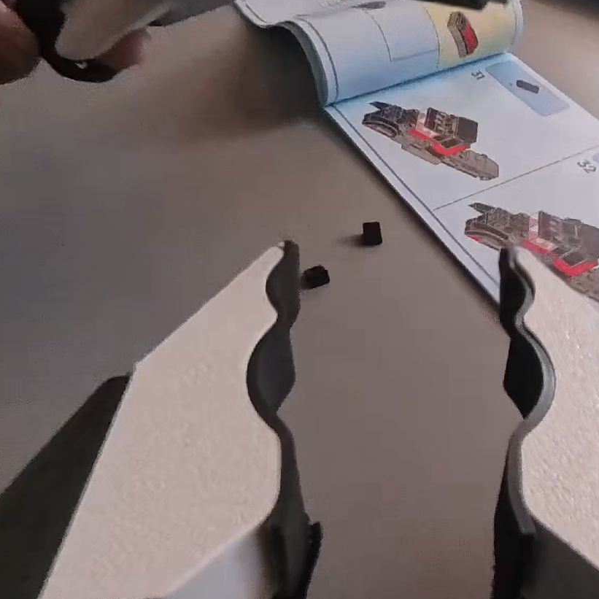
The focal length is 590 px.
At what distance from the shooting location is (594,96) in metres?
0.311

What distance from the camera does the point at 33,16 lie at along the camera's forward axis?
250 mm

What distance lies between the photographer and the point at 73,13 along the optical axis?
0.798 ft

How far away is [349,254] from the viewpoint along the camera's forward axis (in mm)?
253

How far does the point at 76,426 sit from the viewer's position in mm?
90

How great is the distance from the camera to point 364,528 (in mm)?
178

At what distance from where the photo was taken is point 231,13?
40.8 cm

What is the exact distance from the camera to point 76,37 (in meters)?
0.235

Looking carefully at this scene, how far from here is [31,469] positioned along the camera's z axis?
0.275 feet
